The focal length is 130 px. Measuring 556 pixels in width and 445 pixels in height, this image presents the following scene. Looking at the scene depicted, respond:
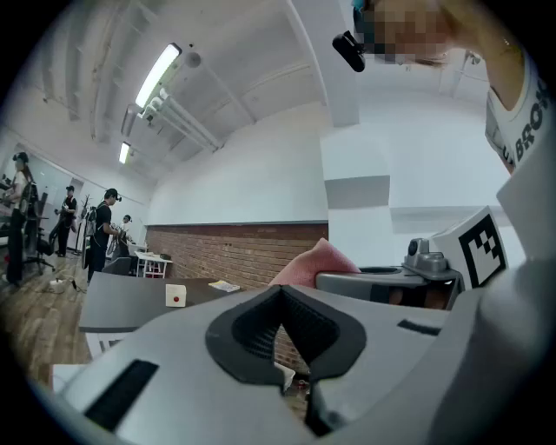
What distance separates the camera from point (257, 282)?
118.9cm

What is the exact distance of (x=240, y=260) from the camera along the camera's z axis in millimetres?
1352

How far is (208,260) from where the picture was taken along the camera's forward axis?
1.578m

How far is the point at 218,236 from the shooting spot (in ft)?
5.287

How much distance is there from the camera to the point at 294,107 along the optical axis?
1559mm

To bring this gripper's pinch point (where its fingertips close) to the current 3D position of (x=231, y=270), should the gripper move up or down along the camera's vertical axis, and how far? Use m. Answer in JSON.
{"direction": "down", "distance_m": 0.509}

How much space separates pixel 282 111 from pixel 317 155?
3.833 feet

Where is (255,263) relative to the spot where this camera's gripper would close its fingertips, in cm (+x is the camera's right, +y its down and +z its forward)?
(-23.6, 37.9, 114.7)

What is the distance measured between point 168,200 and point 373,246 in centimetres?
388.8

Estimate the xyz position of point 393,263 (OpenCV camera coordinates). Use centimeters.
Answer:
(69.0, 26.3, 62.3)

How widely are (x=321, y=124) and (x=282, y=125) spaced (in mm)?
540

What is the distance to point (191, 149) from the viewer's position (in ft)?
8.336

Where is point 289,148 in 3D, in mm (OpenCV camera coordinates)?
(120, -793, 1329)

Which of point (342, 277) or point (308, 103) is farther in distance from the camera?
point (308, 103)

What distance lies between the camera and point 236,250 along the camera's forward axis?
1.411m

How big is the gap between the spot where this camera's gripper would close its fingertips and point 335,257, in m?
0.051

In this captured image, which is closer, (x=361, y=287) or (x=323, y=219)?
(x=361, y=287)

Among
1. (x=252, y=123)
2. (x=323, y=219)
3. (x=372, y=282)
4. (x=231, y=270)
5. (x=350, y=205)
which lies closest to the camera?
(x=372, y=282)

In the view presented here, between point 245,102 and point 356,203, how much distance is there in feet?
6.791

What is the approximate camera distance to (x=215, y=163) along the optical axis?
6.443 ft

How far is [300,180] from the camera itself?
3.790ft

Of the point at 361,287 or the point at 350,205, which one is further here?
the point at 350,205

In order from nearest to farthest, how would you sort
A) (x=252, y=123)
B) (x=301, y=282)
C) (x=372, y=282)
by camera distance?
(x=372, y=282)
(x=301, y=282)
(x=252, y=123)

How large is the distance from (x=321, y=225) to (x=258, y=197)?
26.26 inches

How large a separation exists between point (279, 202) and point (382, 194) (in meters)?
0.822

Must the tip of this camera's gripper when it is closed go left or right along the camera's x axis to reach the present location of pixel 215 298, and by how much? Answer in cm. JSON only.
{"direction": "left", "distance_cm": 49.1}

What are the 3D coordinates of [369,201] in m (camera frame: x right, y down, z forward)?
(0.611, -0.129, 0.775)
